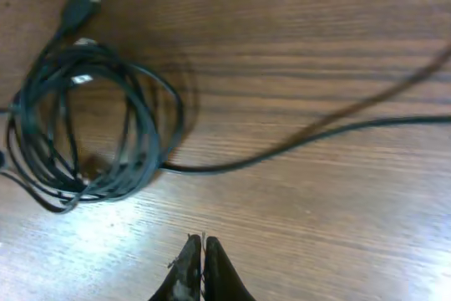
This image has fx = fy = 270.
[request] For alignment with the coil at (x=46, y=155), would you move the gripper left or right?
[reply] Left.
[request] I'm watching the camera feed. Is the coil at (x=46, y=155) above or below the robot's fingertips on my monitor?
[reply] Above.
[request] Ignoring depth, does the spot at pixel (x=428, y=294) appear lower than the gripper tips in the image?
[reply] Yes.
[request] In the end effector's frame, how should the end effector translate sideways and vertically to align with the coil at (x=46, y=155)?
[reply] Left 12.9 centimeters, down 2.3 centimeters.
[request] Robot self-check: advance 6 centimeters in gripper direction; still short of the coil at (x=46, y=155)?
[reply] Yes.
